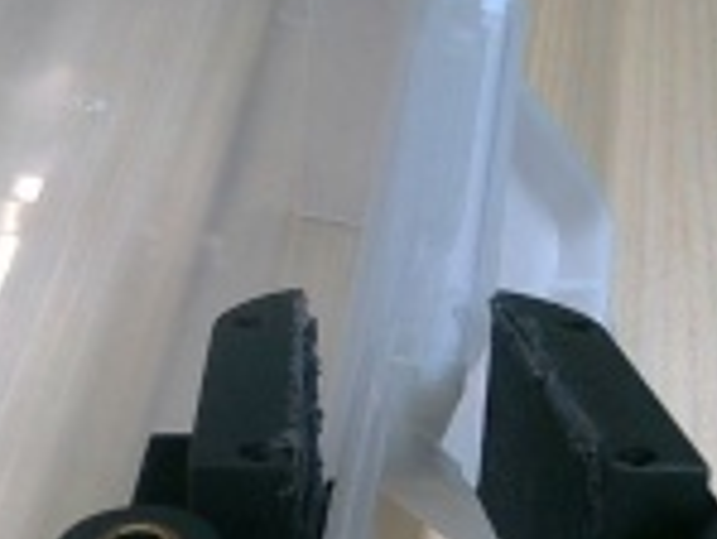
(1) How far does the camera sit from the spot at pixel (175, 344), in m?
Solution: 0.218
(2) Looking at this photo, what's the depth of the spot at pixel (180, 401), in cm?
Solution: 21.0
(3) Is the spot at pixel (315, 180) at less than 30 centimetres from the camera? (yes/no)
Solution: Yes
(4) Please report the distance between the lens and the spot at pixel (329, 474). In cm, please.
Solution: 9.0
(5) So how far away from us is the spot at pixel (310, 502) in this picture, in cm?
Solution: 8.2
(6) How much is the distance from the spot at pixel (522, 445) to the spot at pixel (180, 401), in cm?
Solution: 13.0
